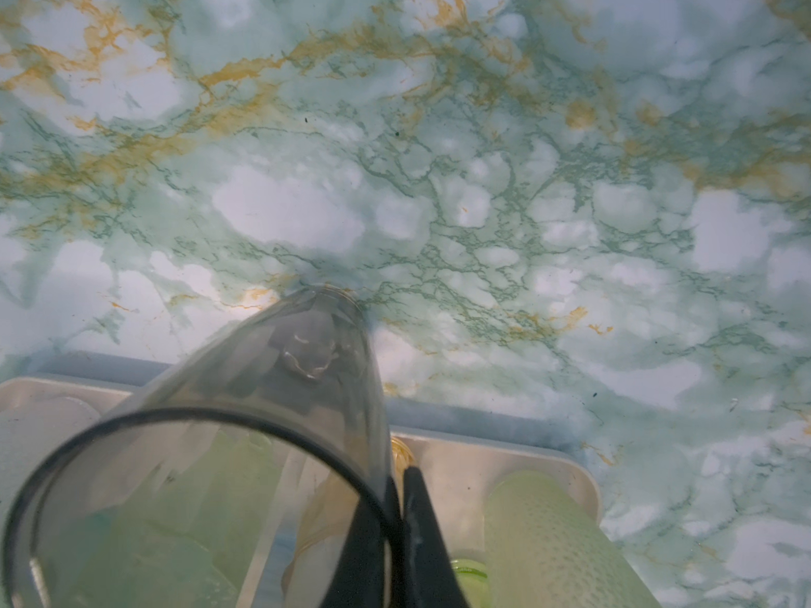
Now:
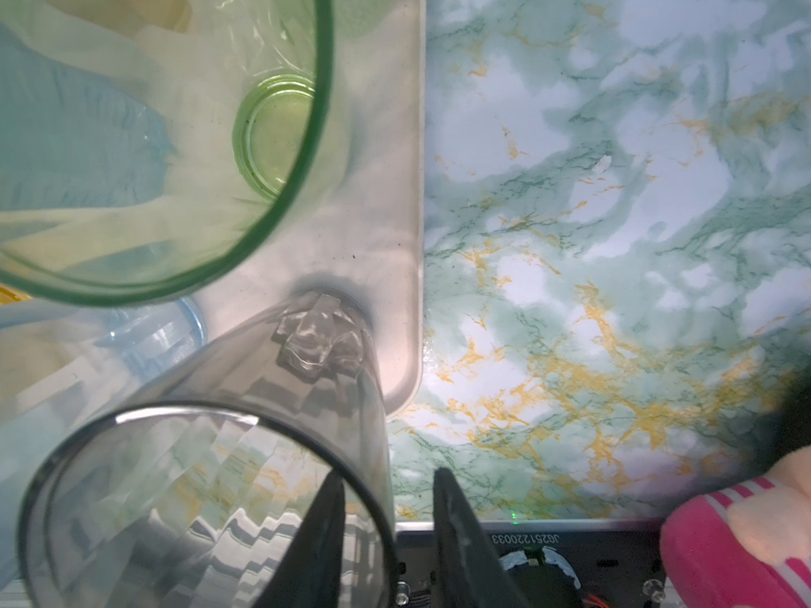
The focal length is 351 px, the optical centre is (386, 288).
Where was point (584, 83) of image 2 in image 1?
[692, 589]
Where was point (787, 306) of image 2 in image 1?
out of view
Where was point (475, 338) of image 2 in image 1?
out of view
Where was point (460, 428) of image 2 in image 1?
out of view
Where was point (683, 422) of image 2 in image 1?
out of view
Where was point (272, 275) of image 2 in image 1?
out of view
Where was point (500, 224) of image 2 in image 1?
out of view
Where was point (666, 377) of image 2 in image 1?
out of view
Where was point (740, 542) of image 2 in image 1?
out of view
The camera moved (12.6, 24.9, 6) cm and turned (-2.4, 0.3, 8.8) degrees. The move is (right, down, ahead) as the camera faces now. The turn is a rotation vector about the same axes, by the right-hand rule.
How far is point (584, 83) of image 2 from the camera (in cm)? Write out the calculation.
Match in image 1: (692, 589)
Lens distortion: small, but non-square pixels can throw off triangulation
Estimated depth ≈ 18.4 cm
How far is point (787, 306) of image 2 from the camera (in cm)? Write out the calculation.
Match in image 1: out of view, so can't triangulate
Estimated depth ≈ 21.3 cm
